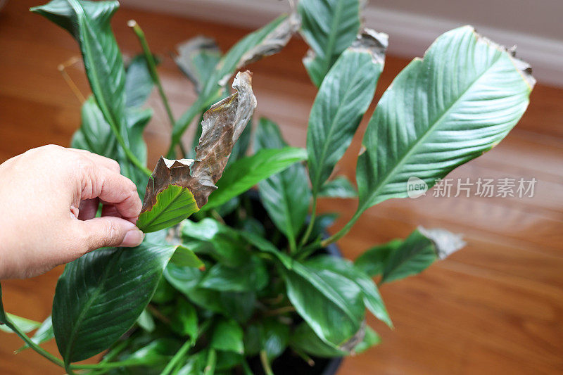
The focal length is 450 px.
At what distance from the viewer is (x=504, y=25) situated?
1.15 meters

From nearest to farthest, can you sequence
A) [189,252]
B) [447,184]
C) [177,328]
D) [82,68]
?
1. [189,252]
2. [177,328]
3. [447,184]
4. [82,68]

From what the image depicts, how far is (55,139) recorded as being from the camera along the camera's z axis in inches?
42.0

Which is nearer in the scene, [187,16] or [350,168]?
[350,168]

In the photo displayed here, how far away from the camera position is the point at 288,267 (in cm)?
55

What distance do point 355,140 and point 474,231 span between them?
1.09ft

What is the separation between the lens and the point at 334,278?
58 centimetres

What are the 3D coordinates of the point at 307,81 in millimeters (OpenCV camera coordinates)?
(69, -275, 1165)

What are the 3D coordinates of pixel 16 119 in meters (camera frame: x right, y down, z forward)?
(-0.65, -0.17, 1.10)

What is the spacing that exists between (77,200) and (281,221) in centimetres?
32

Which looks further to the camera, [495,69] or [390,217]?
[390,217]

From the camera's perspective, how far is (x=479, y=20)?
3.78ft

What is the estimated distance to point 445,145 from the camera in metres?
0.46

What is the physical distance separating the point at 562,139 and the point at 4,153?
1.32 meters

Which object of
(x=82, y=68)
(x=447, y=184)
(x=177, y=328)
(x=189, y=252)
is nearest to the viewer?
(x=189, y=252)

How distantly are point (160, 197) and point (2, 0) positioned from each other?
129 cm

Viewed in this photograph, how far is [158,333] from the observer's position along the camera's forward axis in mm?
686

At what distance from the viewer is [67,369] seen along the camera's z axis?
46 cm

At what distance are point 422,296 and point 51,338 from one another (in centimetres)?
69

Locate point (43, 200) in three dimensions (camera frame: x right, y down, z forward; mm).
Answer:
(-185, 10, 348)

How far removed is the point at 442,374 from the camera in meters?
0.85

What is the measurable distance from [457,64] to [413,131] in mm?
78

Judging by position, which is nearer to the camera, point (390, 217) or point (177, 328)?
point (177, 328)
